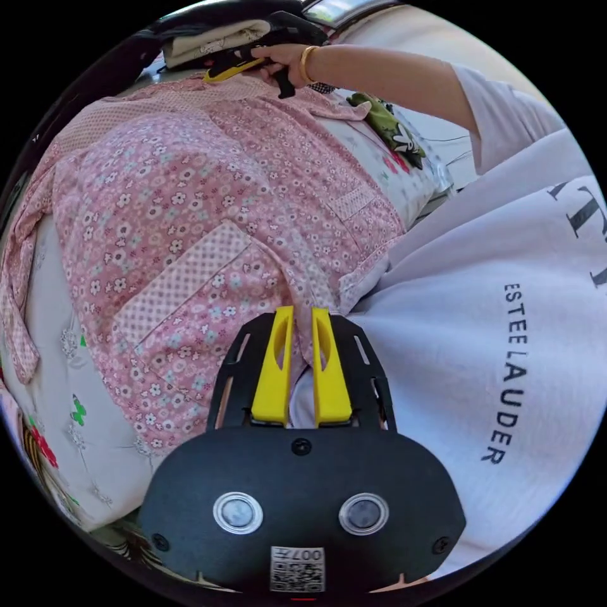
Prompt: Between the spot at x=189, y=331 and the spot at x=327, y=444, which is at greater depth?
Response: That's the spot at x=189, y=331.

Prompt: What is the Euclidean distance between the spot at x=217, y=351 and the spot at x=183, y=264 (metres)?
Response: approx 0.090 m

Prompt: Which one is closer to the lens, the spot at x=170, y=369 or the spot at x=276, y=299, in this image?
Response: The spot at x=170, y=369 is nearer the lens.

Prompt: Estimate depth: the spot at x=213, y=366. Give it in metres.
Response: It's 0.148 m away.

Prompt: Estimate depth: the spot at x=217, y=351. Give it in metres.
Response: Approximately 0.151 m.

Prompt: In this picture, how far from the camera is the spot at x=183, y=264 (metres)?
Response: About 0.144 m.

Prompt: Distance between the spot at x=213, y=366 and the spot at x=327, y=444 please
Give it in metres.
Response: Approximately 0.138 m.

